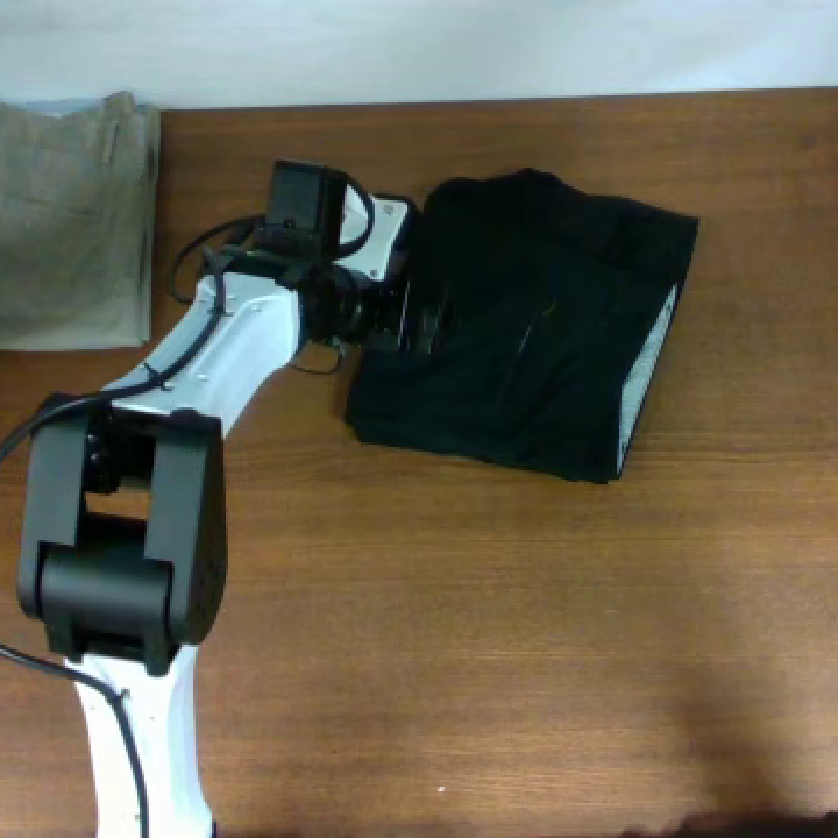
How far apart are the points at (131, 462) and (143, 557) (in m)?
0.056
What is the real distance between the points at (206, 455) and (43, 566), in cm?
10.6
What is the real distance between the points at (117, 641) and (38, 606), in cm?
5.0
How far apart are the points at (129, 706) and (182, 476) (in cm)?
14.5
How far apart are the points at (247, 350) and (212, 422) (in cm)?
10.6
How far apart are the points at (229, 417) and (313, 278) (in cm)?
15.4
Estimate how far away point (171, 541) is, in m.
0.533
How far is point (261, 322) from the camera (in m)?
0.658
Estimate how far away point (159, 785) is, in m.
0.616
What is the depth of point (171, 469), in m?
0.530
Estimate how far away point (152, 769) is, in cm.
60.8
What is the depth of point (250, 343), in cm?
64.0
